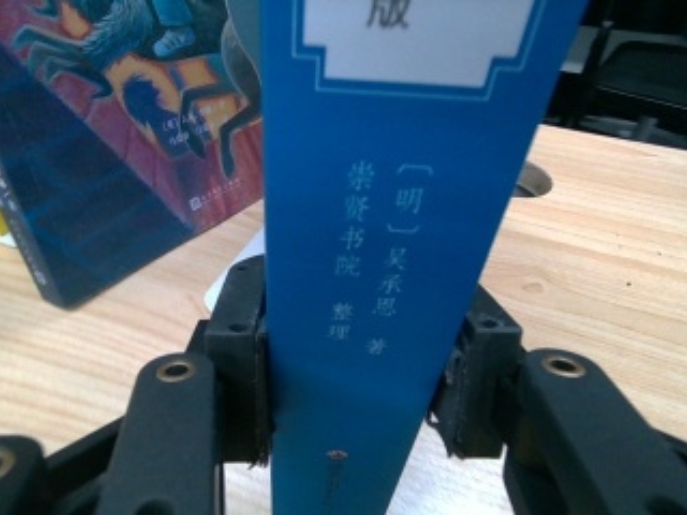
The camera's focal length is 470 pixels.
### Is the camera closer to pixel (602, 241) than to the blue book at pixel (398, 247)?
No

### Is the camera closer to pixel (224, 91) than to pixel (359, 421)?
No

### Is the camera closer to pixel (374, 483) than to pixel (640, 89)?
Yes

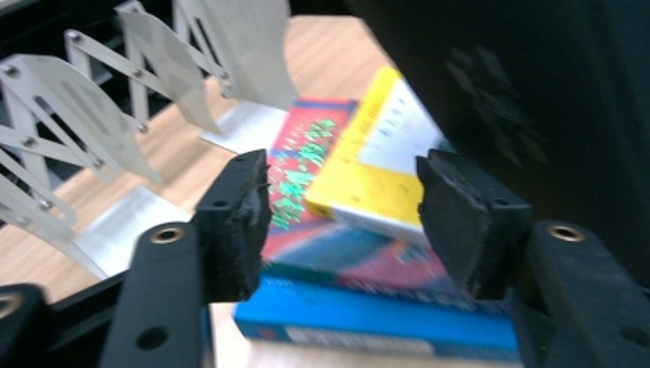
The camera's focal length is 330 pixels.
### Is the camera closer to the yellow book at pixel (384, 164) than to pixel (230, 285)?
No

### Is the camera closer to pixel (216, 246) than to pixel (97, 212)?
Yes

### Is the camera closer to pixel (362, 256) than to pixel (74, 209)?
Yes

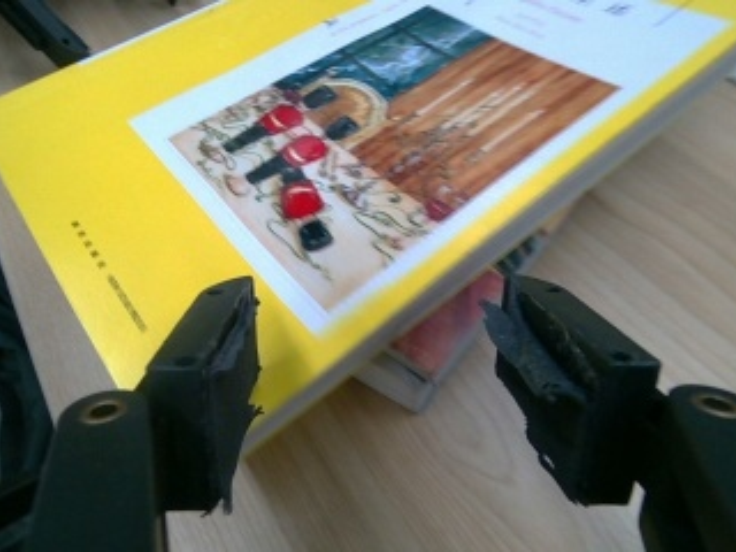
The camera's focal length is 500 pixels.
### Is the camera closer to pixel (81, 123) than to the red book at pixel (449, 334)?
No

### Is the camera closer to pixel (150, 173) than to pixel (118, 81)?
Yes

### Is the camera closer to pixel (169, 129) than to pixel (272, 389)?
No

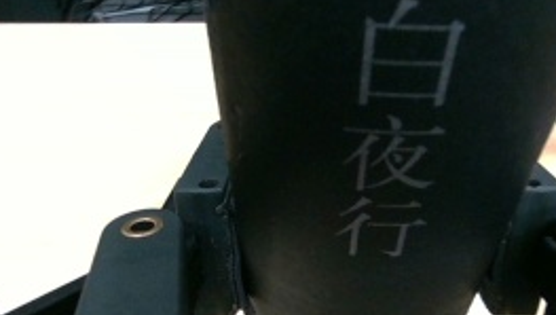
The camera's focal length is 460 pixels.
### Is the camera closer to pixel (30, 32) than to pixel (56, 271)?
No

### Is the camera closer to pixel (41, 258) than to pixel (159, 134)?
Yes

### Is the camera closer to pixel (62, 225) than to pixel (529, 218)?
No

